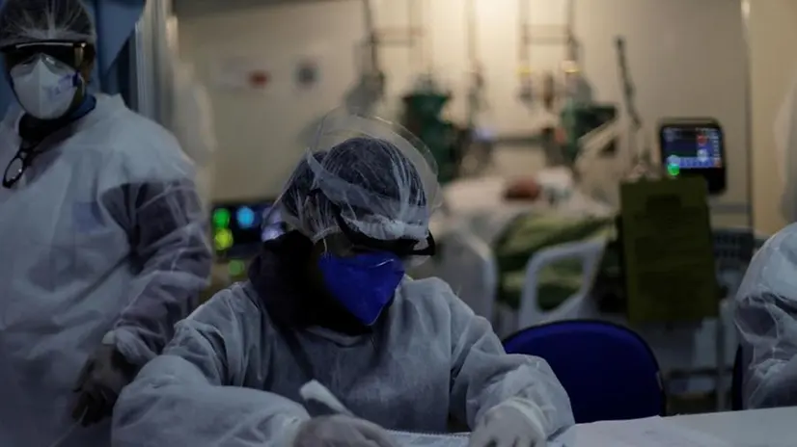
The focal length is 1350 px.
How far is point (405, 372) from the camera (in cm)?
195.5
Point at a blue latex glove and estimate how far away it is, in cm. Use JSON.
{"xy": [100, 384], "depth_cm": 222.2}
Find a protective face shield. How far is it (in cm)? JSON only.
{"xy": [365, 206], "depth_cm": 186.4}
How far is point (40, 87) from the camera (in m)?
2.244
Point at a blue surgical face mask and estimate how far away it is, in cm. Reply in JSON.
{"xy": [362, 281], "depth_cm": 187.7}
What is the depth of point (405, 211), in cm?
187.8
